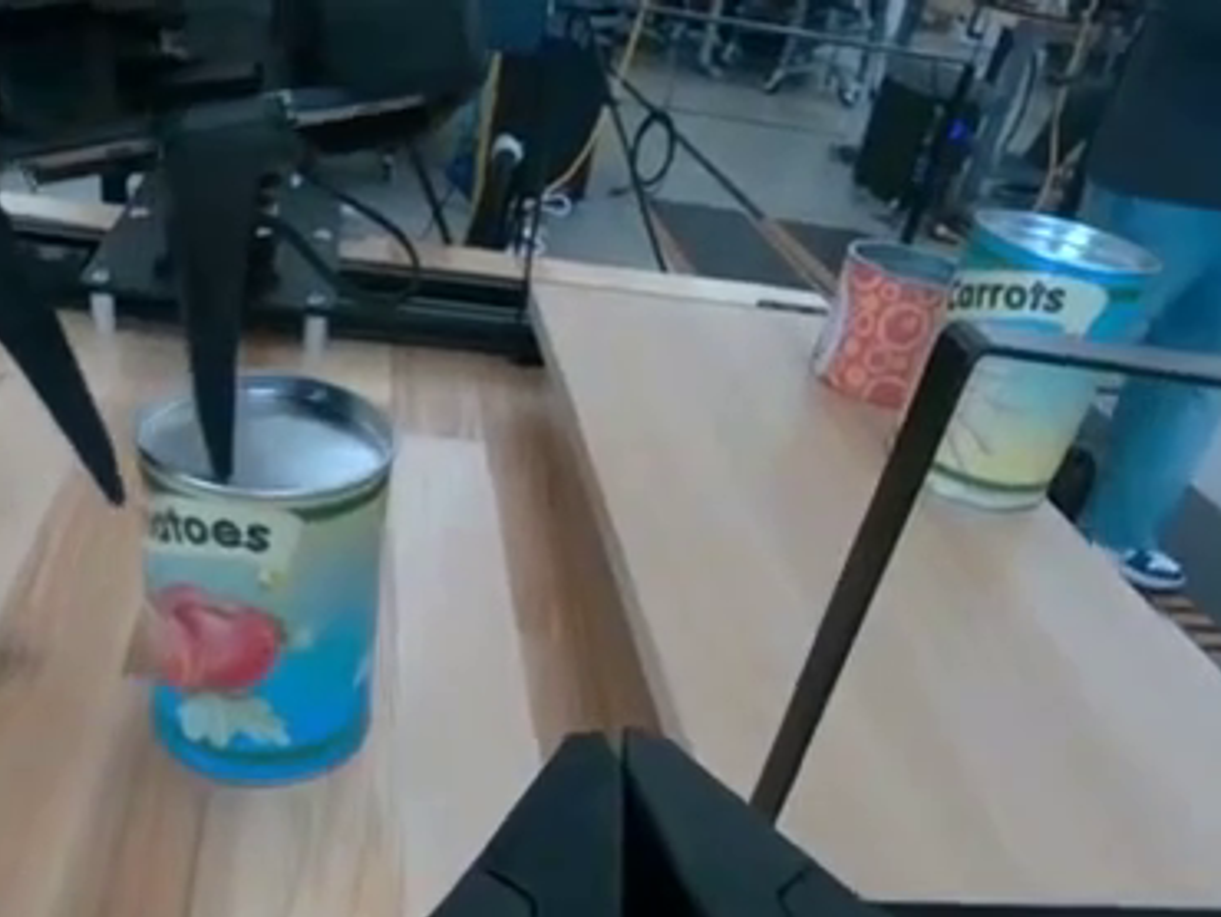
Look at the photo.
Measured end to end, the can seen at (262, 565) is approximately 11 centimetres.
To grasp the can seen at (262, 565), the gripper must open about 6 centimetres.
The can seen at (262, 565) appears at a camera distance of 26 centimetres.
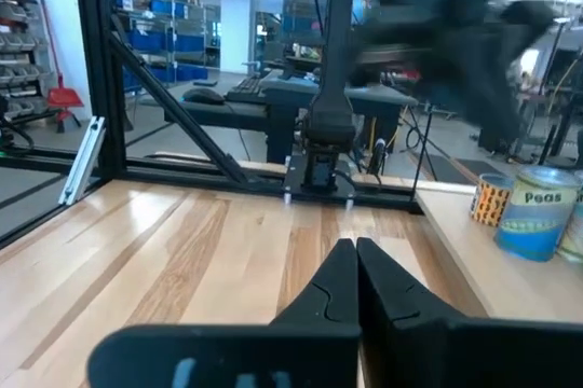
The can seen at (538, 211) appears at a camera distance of 40 centimetres.
